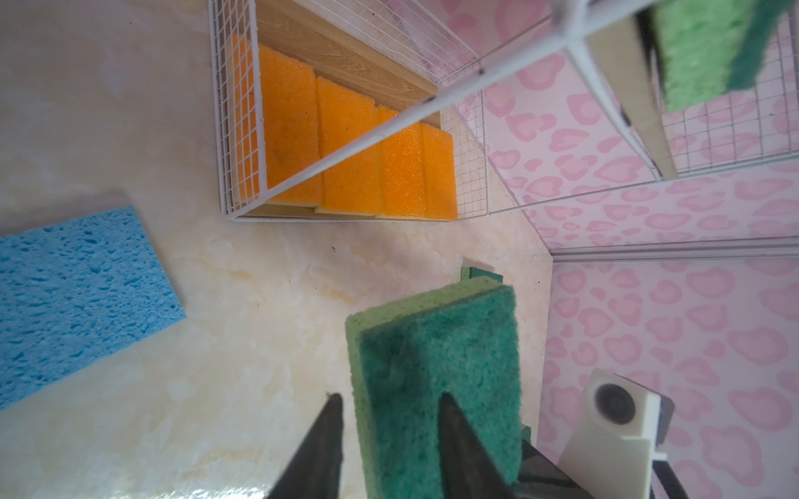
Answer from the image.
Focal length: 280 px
> If a card slides sideways across the lens and the blue sponge at x=87, y=295 is still visible after the green sponge at x=431, y=344 is hidden, which side did the card come from, right or left?
[1] right
[2] left
[1] right
> After rotating this photo by 360 degrees, is the blue sponge at x=87, y=295 to the left or right of the green sponge at x=431, y=344?
[1] right
[2] left
[2] left
